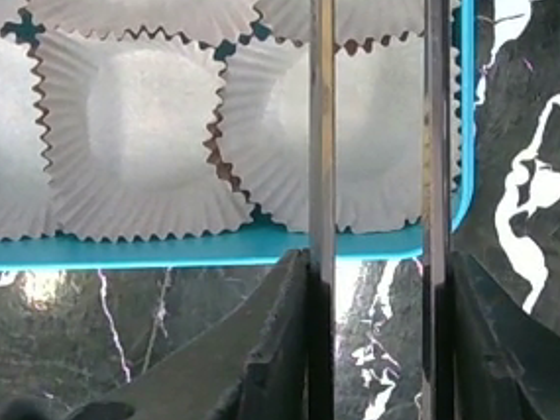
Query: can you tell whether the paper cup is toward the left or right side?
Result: Left
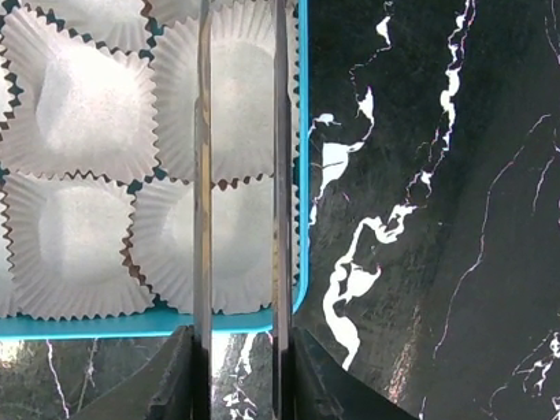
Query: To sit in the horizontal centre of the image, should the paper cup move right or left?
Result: Right
